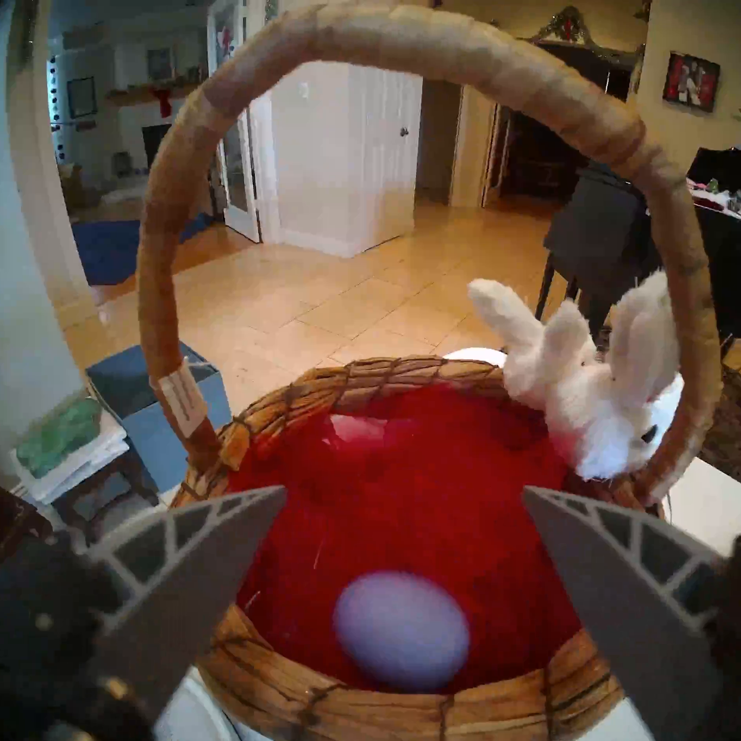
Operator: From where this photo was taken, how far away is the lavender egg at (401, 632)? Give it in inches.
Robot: 4.7 in
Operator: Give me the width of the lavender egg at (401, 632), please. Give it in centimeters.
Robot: 4.9 cm
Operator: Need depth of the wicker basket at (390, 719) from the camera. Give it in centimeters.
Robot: 10.1 cm
